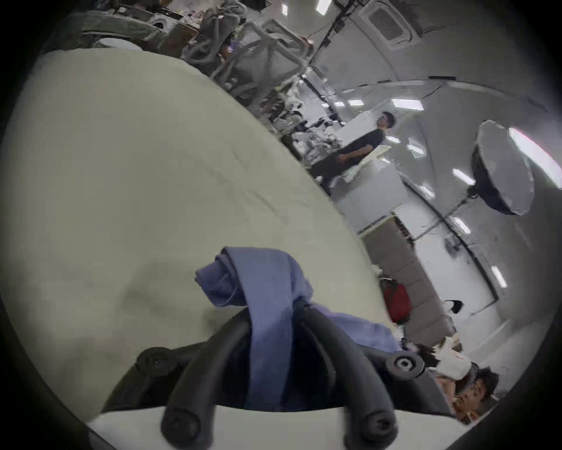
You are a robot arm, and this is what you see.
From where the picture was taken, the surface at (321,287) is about 31.7 cm away.
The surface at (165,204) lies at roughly 14.9 cm from the camera.
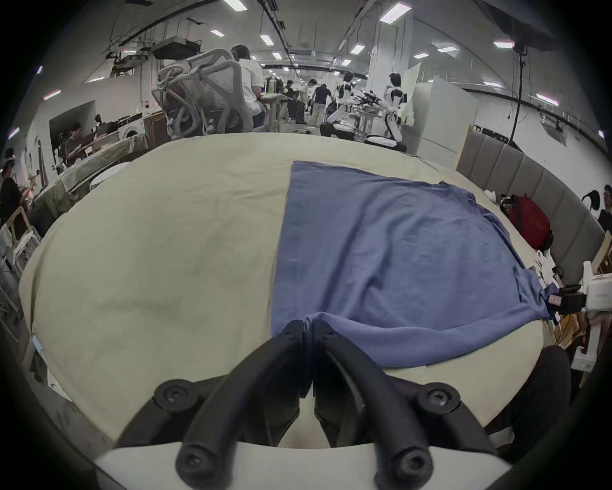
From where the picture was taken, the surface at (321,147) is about 64.7 cm away.
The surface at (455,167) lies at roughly 243.9 cm from the camera.
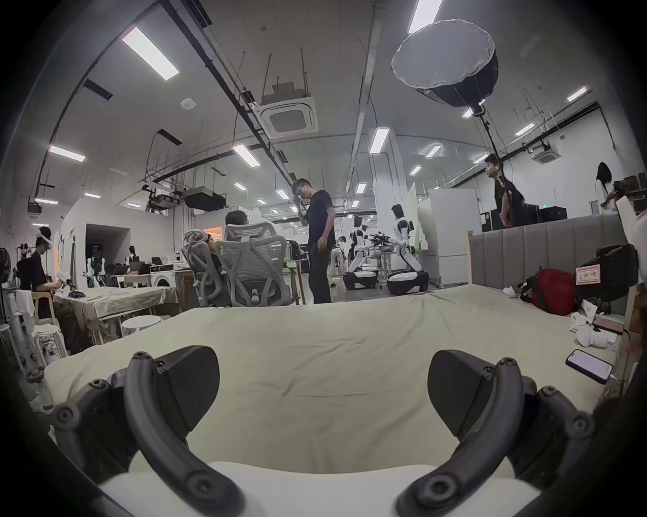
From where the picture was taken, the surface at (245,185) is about 744.5 cm away.
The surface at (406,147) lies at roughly 603.4 cm from the camera.
